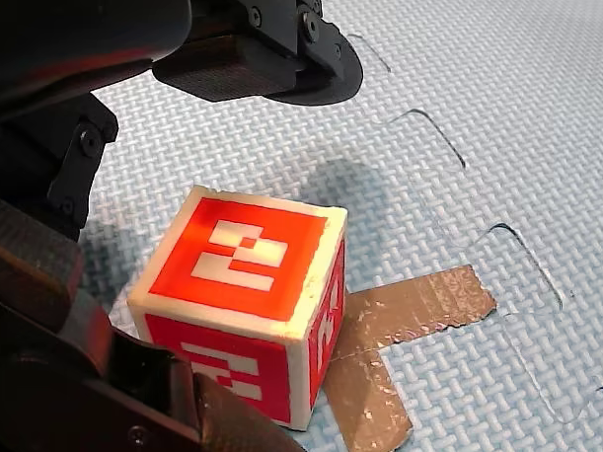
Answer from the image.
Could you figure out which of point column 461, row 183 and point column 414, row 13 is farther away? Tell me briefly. point column 414, row 13
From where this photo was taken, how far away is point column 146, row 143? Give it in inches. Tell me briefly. That's 8.2 inches.
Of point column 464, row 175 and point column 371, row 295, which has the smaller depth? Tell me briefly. Point column 371, row 295 is in front.
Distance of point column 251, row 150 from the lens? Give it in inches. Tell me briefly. Looks like 7.9 inches.
